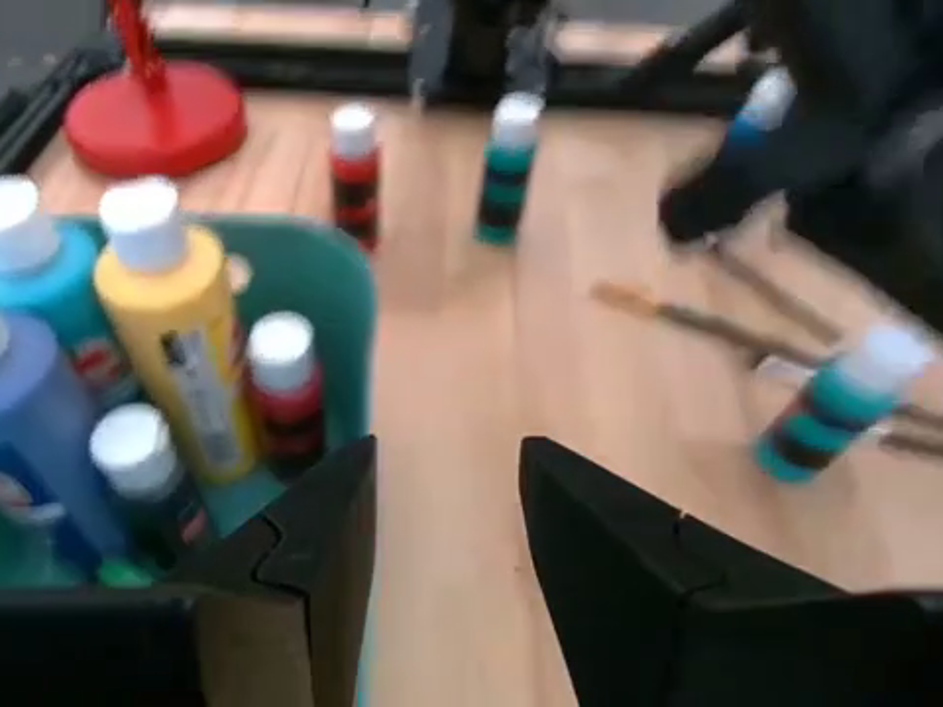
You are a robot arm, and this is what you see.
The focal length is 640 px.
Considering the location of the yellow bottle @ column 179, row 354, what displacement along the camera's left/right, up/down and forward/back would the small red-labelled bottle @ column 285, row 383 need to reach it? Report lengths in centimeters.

left by 3.8 centimeters; up by 1.2 centimeters; back by 2.2 centimeters

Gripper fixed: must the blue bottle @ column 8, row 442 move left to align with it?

nope

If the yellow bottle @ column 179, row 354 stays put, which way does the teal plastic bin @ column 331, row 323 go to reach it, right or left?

left

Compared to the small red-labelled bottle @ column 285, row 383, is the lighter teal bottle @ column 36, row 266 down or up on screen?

up

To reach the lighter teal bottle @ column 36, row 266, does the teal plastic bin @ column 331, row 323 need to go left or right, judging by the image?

left

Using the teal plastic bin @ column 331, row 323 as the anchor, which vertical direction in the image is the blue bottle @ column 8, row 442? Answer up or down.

down

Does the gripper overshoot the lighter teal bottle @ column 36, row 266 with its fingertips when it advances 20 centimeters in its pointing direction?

yep

